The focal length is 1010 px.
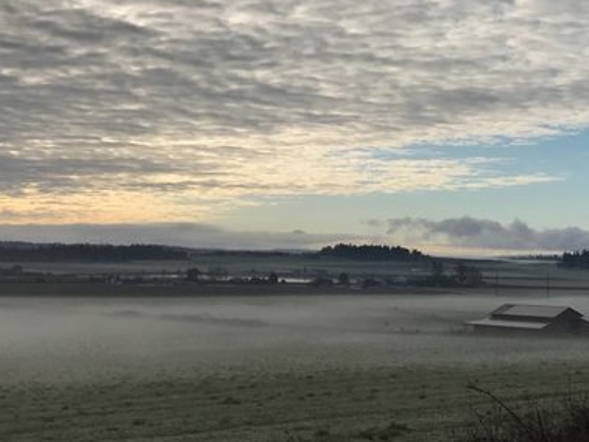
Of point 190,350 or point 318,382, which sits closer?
point 318,382

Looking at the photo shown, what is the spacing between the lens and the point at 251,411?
2894cm

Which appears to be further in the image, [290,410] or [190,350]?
[190,350]

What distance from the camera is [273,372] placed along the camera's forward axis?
163 feet

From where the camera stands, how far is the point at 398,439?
20.3 meters

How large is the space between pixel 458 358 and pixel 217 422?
36.7 metres

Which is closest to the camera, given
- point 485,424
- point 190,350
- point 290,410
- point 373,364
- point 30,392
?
point 485,424

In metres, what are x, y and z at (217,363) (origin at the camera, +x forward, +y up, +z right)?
(60.21, -8.49, -4.53)

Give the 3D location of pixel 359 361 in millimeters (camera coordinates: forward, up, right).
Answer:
(58743, -8264, 3797)

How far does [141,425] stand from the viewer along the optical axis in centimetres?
2649

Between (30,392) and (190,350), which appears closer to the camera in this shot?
(30,392)

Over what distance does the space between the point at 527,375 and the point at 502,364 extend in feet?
36.6

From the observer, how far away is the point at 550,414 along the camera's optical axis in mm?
18033

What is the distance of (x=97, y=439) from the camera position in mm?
23295

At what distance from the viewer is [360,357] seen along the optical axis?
63.5 m

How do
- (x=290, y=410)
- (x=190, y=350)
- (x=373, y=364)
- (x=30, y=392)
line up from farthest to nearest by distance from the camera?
(x=190, y=350) → (x=373, y=364) → (x=30, y=392) → (x=290, y=410)

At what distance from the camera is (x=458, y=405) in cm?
2814

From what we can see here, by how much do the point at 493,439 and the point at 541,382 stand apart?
25645mm

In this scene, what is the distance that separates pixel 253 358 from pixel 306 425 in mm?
39326

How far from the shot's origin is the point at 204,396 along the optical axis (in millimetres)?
36014

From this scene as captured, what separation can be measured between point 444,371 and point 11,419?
2429 cm

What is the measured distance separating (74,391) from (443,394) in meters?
15.9

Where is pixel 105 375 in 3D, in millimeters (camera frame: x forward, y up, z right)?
(51524, -7843, -9483)
